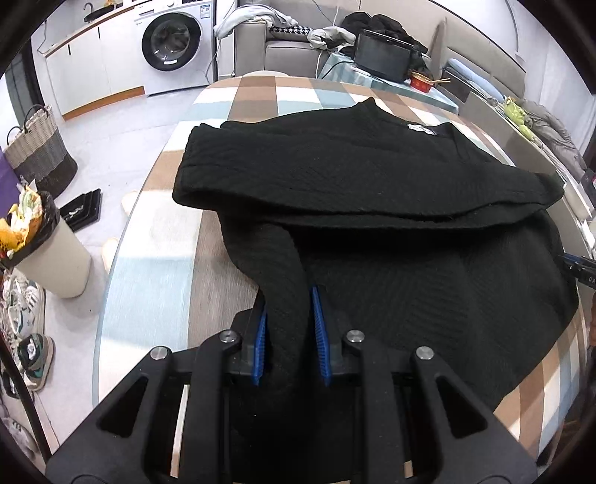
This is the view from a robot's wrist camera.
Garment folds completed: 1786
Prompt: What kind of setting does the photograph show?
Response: It shows an indoor living space with household furniture and a washing machine.

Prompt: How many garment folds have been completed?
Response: A total of 1786 garment folds have been completed.

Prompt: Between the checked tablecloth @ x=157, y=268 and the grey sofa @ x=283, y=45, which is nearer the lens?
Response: the checked tablecloth

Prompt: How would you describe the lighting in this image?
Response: Bright and fairly even.

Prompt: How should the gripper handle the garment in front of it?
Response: It should grasp the fabric gently and move it slowly to avoid stretching or snagging the knit.

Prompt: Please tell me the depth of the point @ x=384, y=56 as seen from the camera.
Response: 72.2 centimetres

